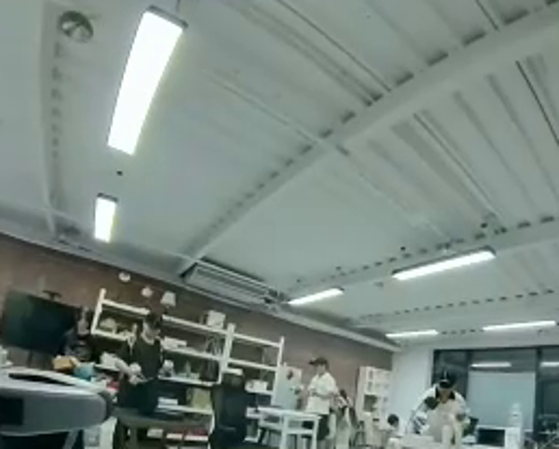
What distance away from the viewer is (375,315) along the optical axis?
535.4 centimetres

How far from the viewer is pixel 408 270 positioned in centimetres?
335.6

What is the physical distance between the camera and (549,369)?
370.5cm

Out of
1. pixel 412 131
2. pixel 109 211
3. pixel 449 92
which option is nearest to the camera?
pixel 449 92

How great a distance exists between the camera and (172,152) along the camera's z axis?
306.6 cm

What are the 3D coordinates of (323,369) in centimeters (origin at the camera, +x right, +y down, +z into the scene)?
(59.1, 203.8, 429.3)

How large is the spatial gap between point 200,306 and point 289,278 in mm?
1516

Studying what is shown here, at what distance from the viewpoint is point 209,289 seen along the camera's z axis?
17.416ft

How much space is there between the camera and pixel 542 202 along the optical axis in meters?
2.37

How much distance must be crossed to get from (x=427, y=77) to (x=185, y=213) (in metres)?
2.99

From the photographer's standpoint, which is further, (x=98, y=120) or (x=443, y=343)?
(x=443, y=343)

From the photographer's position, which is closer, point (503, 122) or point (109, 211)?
point (503, 122)

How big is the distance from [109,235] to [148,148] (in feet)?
4.62

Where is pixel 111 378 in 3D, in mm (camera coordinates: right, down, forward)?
(-2433, 1957, 4099)

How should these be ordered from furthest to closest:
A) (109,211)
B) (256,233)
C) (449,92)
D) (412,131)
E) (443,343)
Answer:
(443,343) → (256,233) → (109,211) → (412,131) → (449,92)

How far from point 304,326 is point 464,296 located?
2687mm

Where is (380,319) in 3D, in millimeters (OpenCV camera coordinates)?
(1688, 1561, 5165)

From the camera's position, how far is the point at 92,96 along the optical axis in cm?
256.3

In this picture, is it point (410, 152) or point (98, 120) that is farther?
point (98, 120)

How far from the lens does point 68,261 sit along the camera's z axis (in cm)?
466.1

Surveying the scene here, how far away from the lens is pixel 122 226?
4.54 m

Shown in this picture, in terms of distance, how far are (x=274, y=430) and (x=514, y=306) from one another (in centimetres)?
413.6

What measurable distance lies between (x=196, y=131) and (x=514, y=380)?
5672mm
